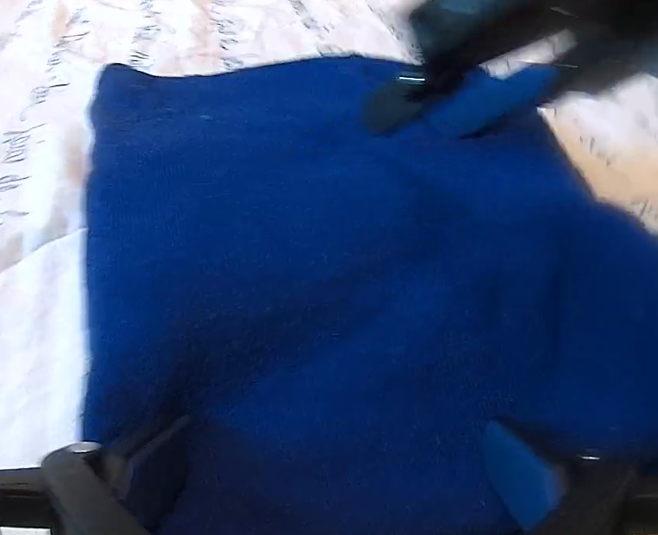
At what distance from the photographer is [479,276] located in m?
0.184

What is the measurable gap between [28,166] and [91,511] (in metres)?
0.243

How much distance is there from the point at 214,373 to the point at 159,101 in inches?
6.43

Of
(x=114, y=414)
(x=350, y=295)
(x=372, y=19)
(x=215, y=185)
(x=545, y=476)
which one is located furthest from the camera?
(x=372, y=19)

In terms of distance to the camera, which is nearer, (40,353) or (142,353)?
(142,353)

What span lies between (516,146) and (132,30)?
1.052 ft

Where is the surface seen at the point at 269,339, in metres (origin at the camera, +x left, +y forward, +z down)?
(0.017, 0.161, 0.020)

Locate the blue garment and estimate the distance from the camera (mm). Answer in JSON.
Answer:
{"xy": [349, 248], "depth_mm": 185}

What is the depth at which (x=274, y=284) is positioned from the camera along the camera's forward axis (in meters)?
0.171

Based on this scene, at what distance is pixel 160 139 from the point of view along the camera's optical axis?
0.225 meters

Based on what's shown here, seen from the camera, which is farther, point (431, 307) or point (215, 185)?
point (215, 185)

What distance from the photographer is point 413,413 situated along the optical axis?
0.152 metres

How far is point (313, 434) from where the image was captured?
14.6cm

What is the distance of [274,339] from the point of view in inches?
6.35

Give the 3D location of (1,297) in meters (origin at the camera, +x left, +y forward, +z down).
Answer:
(0.128, 0.200, 0.011)

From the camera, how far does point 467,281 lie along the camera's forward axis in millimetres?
182

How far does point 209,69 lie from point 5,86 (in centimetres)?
14.7

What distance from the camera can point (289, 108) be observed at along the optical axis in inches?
10.01
